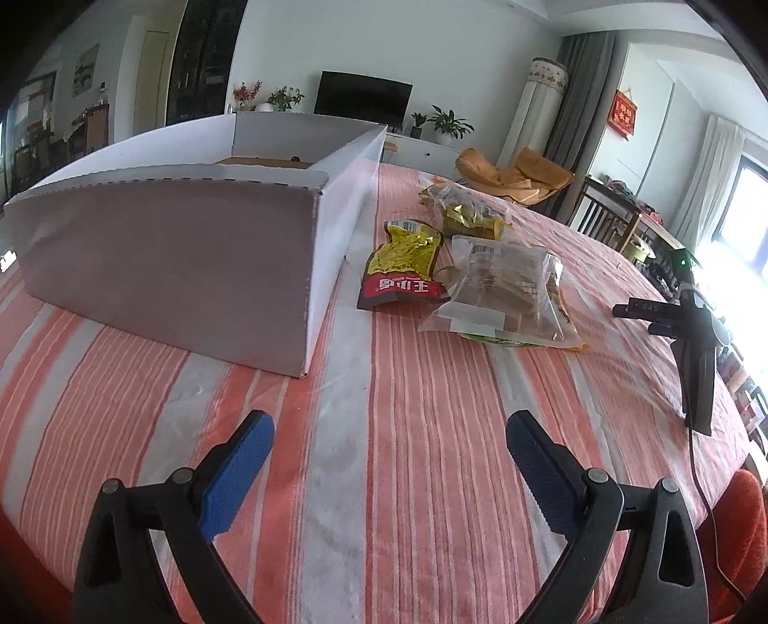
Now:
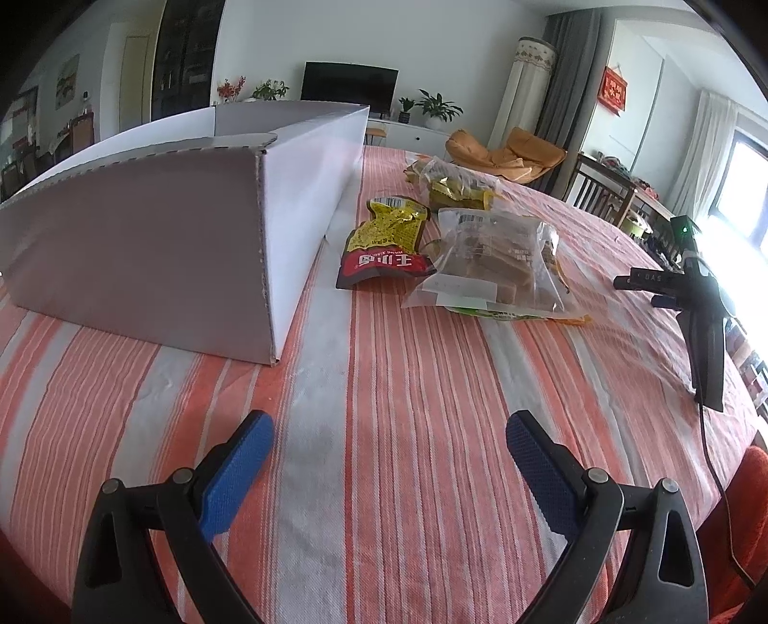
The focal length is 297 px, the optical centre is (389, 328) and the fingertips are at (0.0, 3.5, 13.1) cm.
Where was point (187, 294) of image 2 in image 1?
[227, 309]
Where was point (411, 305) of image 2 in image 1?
[426, 329]
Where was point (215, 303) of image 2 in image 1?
[254, 319]
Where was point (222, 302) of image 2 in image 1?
[261, 319]
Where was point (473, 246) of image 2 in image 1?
[484, 276]
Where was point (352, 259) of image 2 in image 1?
[373, 282]
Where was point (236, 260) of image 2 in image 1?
[281, 284]
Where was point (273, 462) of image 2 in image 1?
[302, 466]
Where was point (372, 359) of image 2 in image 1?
[391, 377]
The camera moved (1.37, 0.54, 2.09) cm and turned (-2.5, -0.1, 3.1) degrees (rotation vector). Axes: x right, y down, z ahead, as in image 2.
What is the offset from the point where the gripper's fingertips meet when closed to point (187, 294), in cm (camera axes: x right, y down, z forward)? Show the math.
Same point in image 1: (227, 309)
Lens distortion: too large to triangulate
Depth ≈ 12.8 cm
Right of the camera ≈ -10.5 cm
Down from the camera ≈ -1.8 cm
From the fingertips = (right, down, depth) - fingertips = (-10.5, -1.8, 12.8) - (0.0, 3.5, 13.1) = (-10.5, -5.3, -0.3) cm
Between the fingers? no
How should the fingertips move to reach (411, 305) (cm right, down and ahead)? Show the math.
Same point in image 1: (426, 329)
Lens distortion: small
With the camera's turn undone = (426, 329) rotated by (2.5, 0.1, -3.1) degrees = (426, 314)
Parallax in x = 426 - 411 = 15 px
Pixels from centre = 426 - 389 = 37 px
Depth = (focal length * move right - pixels from centre * move ahead) / parallax = (297 * 1.37 - 37 * 2.09) / 15 = (406.89 - 77.33) / 15 = 329.56 / 15 = 22.0 cm
Right of the camera = (x - centre x) * depth / focal length = (411 - 389) * 22.0 / 297 = 1.6 cm
Down from the camera = (y - centre y) * depth / focal length = (305 - 328) * 22.0 / 297 = -1.7 cm
From the fingertips = (right, down, depth) - fingertips = (1.6, -1.7, 22.0) - (0.0, 3.5, 13.1) = (1.6, -5.2, 8.9) cm
Between the fingers? no
